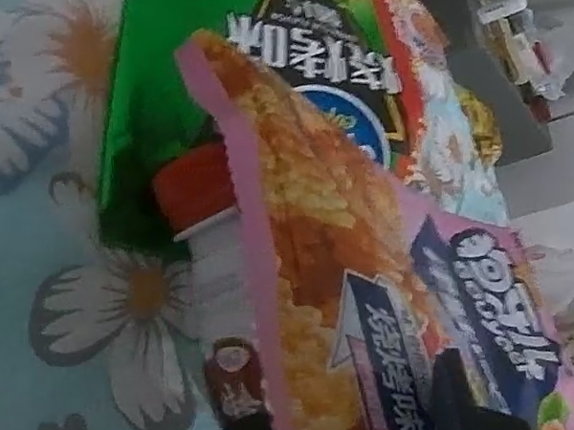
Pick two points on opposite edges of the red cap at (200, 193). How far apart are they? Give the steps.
Actual size ≈ 1.9 cm
Edges: (180, 156), (213, 217)
Apparent size = √((213 − 180)² + (217 − 156)²) = 69 px
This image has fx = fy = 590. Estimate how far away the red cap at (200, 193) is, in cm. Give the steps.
Distance = focal length × actual size / apparent size = 590 × 1.9 / 69 = 16.2 cm
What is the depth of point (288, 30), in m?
0.228
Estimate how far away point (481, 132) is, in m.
0.489
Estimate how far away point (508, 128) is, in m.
1.395
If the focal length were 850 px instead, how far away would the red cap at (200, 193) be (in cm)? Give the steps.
Distance = focal length × actual size / apparent size = 850 × 1.9 / 69 = 23.4 cm
